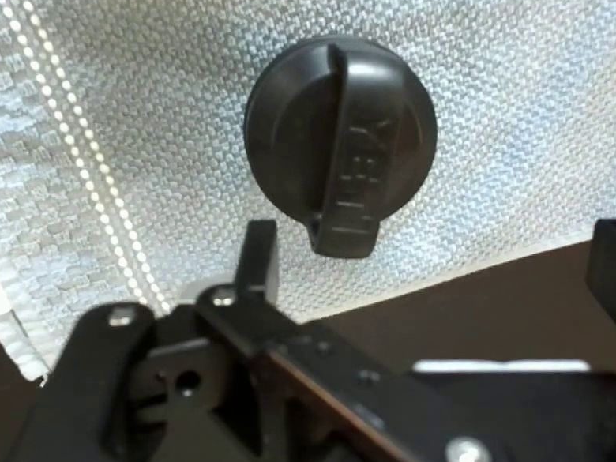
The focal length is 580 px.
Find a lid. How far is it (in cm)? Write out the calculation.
Location: (310, 132)
Edge pixels: (257, 80), (412, 196)
Size in the image = √((412 − 257)² + (196 − 80)²) = 194 px
Physical size ≈ 7.4 cm
Depth = focal length × physical size / size in the image = 580 × 7.4 / 194 = 22.1 cm
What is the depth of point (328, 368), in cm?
8.7
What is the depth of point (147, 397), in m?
0.111
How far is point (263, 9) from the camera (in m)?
0.249
